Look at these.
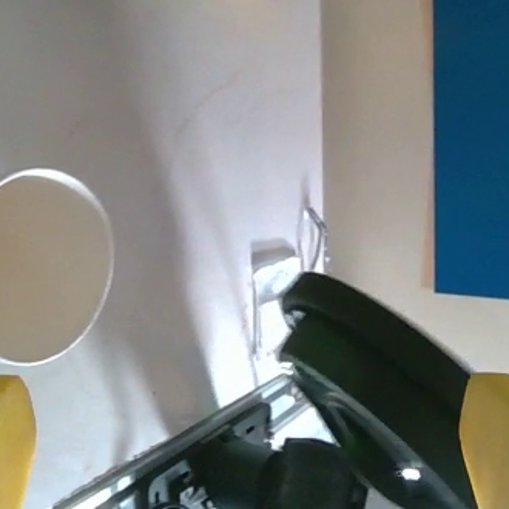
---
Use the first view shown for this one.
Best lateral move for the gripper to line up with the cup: left.
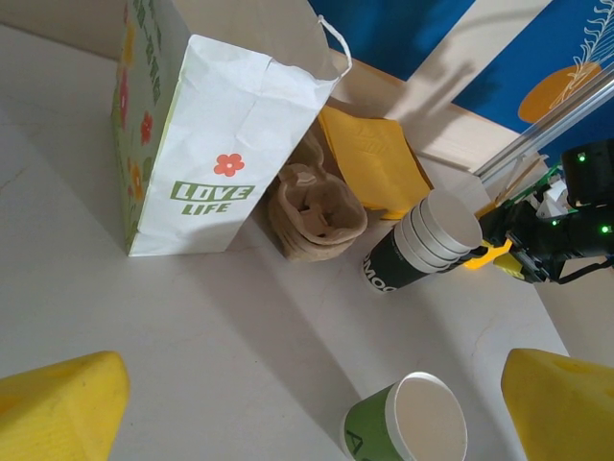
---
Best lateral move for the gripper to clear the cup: left.
